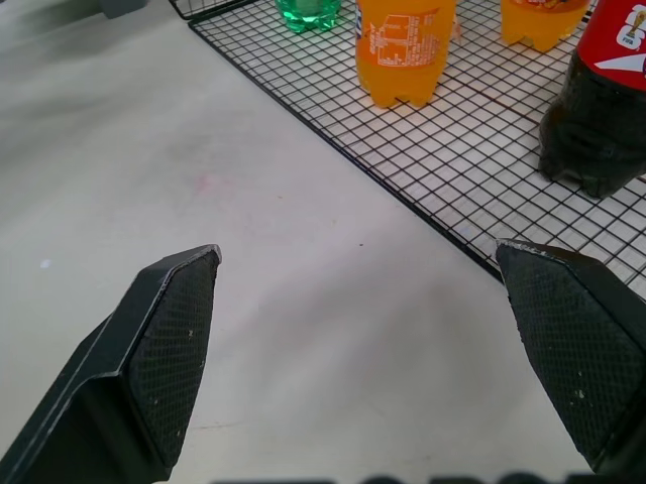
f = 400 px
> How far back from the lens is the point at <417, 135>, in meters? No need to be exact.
0.26 m
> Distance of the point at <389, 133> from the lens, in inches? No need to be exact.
10 in
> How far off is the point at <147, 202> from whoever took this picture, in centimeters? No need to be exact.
24 cm
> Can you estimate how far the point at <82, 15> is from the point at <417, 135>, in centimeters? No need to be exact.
37 cm
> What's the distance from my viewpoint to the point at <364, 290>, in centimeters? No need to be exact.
19 cm
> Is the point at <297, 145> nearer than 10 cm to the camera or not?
no
